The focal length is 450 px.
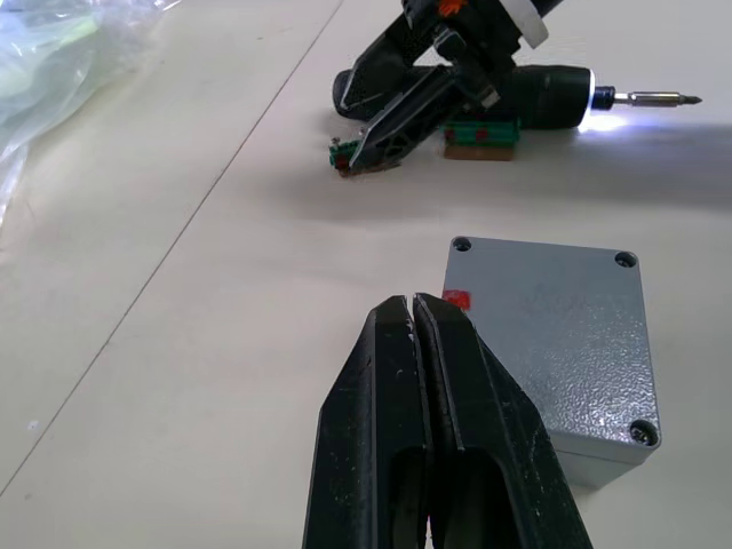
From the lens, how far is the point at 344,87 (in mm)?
314

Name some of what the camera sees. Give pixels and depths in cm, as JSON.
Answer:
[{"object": "screwdriver", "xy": [551, 96], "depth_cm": 28.4}]

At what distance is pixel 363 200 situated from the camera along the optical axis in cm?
29.1

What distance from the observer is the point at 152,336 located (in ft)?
0.829

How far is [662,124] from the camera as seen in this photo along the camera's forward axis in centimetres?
29.8

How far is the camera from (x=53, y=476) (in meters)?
0.213

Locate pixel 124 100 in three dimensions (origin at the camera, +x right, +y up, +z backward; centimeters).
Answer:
(-22.4, 16.0, -41.1)

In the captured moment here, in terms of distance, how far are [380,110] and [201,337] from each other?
190 millimetres

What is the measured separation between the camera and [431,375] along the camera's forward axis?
2.77 inches

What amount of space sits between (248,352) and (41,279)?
0.539ft

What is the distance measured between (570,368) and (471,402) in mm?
102

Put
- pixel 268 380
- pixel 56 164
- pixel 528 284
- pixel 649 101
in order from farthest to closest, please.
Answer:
pixel 56 164 → pixel 649 101 → pixel 268 380 → pixel 528 284

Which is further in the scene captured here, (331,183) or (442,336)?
(331,183)

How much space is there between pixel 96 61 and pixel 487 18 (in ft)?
1.208

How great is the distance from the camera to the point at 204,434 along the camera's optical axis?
0.214m

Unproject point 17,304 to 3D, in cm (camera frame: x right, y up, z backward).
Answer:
(-22.1, -2.0, -28.1)

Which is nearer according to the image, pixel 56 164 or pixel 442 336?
pixel 442 336

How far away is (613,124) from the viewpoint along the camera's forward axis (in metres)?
0.304
